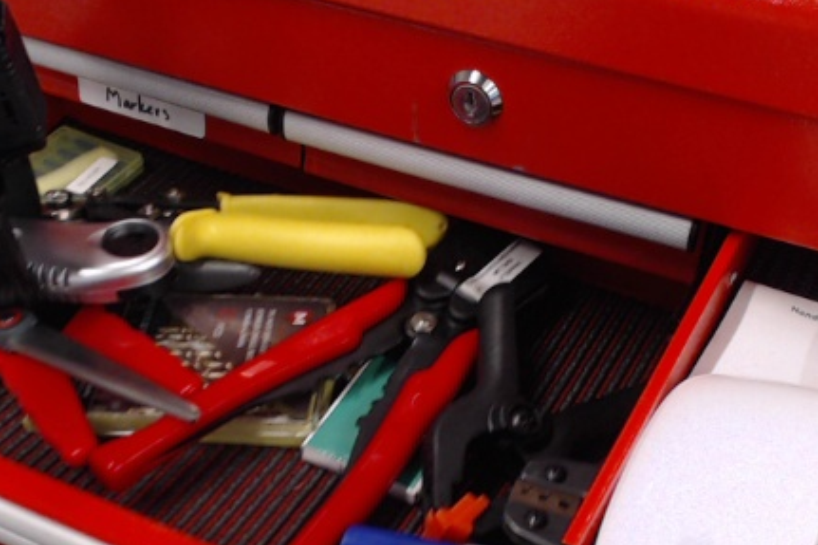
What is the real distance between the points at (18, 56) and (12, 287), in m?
0.090
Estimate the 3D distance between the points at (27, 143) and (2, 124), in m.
0.011
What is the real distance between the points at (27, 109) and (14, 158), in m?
0.020
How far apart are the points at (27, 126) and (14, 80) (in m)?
0.019
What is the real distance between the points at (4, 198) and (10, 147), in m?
0.071
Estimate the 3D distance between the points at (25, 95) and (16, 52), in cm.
1.5
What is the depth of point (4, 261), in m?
0.429
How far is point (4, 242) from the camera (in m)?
0.424
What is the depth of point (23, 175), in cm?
47.9
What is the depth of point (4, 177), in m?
0.478
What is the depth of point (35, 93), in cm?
42.1
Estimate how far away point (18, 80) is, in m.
0.401
